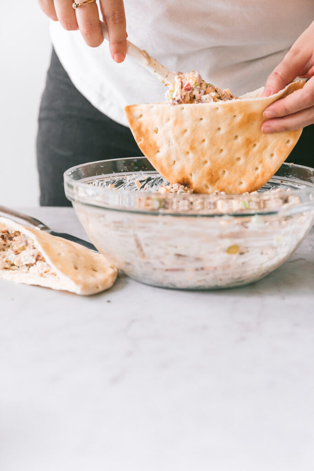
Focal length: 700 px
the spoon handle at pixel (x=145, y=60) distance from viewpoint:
729 mm.
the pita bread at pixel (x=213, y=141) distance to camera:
696 mm.
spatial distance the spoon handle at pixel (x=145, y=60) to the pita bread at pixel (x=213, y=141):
116 mm.
